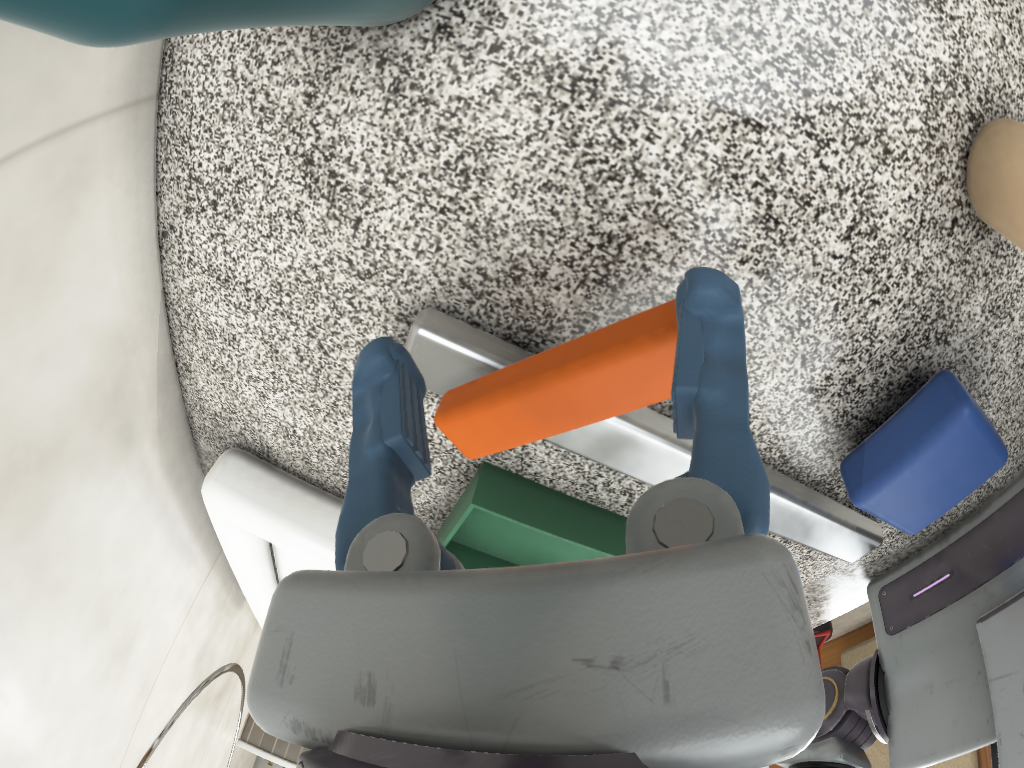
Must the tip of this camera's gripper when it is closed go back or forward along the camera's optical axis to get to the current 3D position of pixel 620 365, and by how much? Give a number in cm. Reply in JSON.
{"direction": "forward", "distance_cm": 2.9}

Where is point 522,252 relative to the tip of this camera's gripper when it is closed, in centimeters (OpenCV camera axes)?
(-0.3, -4.5, 7.5)

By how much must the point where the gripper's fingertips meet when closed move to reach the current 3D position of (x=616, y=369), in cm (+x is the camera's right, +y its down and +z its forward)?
(2.8, 0.9, 3.0)

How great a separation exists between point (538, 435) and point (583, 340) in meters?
0.043

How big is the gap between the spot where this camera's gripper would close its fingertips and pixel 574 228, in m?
0.084

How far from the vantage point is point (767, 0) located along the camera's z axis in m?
0.104

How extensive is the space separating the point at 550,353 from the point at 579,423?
2.9 cm

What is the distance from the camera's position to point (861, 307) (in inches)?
6.84

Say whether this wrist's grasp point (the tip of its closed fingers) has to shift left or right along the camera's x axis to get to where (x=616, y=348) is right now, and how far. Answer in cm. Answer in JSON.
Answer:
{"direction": "right", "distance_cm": 2.7}

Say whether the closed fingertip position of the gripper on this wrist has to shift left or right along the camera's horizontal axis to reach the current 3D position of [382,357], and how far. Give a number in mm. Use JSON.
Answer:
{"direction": "left", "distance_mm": 42}

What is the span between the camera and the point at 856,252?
15.8 cm

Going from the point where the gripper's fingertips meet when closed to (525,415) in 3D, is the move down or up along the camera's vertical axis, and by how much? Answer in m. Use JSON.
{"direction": "down", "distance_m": 0.026}

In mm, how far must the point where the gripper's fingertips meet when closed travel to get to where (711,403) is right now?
56

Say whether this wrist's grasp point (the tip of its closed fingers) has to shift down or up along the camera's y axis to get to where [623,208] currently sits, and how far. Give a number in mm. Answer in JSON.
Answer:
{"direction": "up", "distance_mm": 59}

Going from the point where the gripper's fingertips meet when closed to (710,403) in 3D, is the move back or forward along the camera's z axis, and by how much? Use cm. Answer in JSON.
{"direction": "back", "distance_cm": 4.4}

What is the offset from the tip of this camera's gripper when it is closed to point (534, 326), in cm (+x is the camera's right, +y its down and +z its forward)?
(0.3, -1.4, 9.9)

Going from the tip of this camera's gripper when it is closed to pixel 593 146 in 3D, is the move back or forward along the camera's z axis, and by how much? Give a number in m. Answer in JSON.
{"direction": "forward", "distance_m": 0.038}

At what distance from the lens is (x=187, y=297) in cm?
25.2

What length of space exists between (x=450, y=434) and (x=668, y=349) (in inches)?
3.81

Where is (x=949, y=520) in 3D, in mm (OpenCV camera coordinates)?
(394, 123, 257)
